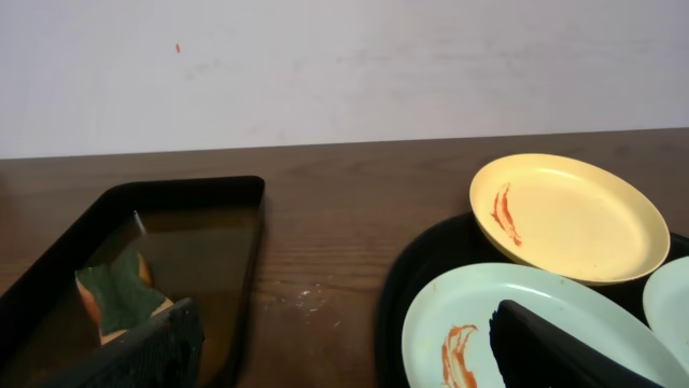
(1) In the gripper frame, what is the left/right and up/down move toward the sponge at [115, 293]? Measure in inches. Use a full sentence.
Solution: The alignment correction needed for the sponge at [115, 293] in the gripper's own frame is 7.6 in to the left and 5.1 in down.
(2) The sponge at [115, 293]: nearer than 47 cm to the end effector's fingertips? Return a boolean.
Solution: True
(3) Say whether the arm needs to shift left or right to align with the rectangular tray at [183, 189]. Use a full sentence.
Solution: In the photo, the rectangular tray at [183, 189] is found to the left of the gripper.
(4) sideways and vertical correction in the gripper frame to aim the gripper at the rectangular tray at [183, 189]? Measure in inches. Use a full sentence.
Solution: The in-plane displacement from the gripper axis to the rectangular tray at [183, 189] amounts to 7.8 in to the left and 4.2 in down.
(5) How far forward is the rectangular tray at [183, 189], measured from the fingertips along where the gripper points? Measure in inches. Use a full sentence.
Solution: The gripper's remaining advance to be level with the rectangular tray at [183, 189] is 12.2 in.
